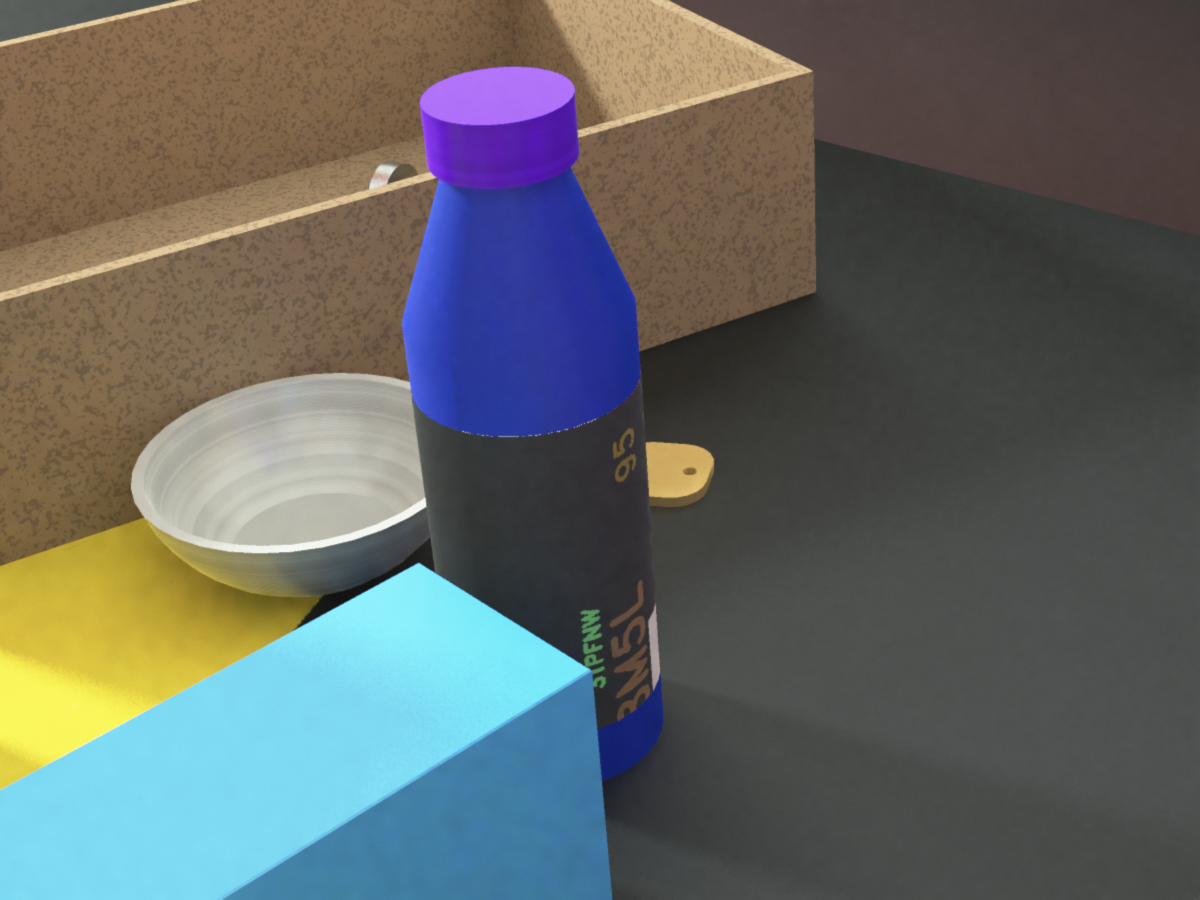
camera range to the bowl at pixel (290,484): 54.9 cm
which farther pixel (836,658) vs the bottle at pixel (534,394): pixel (836,658)
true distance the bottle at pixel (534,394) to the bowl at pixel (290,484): 17.5 cm
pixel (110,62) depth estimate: 69.3 cm
